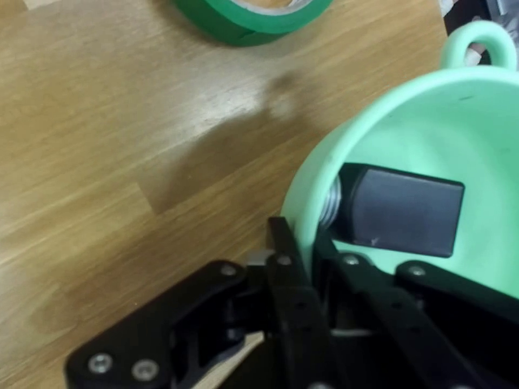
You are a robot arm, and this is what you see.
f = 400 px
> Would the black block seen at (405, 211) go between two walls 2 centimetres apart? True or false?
False
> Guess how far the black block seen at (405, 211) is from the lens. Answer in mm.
167 millimetres from the camera.
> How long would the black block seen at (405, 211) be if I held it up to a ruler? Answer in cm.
My estimate is 5.4 centimetres.
